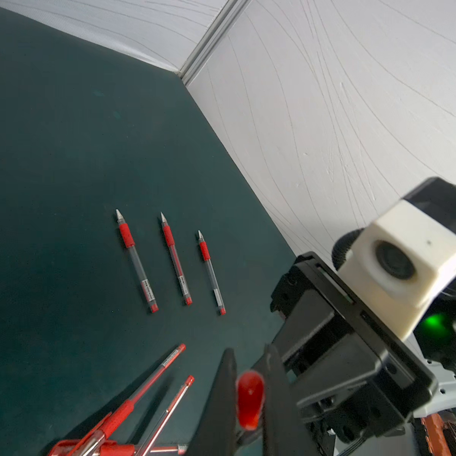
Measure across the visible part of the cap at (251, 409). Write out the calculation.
Physical size ≈ 1.9 cm
Opposite edges: (251, 370), (251, 431)
Size in the image = 431 - 370 = 61 px
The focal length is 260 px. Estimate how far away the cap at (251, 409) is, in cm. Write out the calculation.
Depth = focal length * physical size / size in the image = 260 * 1.9 / 61 = 8.1 cm
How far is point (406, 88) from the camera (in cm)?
55.0
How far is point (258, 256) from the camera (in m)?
0.546
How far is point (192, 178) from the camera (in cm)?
51.1
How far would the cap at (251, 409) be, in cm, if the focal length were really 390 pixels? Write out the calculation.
Depth = focal length * physical size / size in the image = 390 * 1.9 / 61 = 12.1 cm
